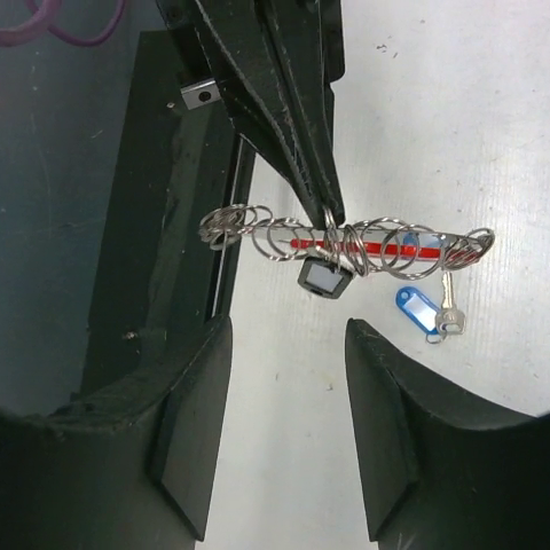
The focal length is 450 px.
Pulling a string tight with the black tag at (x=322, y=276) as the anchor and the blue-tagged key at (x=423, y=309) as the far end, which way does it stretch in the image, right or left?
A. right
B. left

A. right

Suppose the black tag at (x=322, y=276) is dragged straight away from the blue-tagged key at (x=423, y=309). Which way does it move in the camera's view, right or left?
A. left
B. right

A. left

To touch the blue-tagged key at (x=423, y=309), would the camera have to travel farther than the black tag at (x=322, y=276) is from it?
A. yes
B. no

A. yes

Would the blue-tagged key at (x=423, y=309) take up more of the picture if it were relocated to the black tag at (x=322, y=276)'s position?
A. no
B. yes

B. yes

